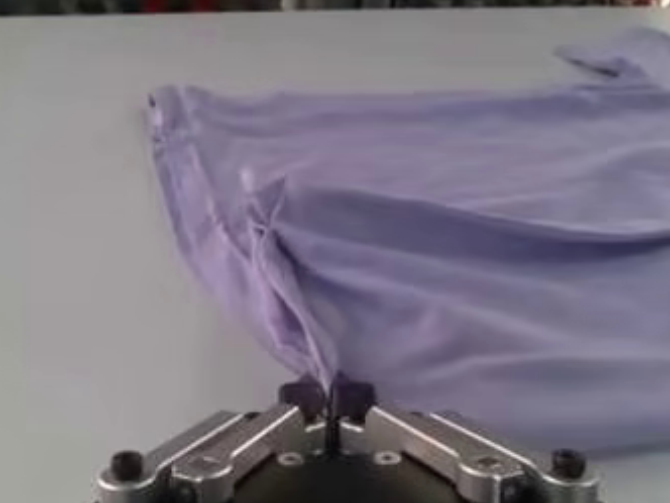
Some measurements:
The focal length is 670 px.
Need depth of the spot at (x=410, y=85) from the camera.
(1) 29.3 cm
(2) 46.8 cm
(2) 46.8 cm
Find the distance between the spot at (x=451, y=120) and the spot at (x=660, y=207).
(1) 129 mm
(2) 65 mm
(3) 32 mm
(1) 129 mm
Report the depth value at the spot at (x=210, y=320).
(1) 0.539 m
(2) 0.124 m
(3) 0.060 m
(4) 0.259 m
(4) 0.259 m
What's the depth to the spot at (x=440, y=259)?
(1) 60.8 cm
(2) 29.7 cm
(2) 29.7 cm
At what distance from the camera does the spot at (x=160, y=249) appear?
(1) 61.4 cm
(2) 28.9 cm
(2) 28.9 cm
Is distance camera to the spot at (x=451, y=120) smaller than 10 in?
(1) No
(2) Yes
(1) No
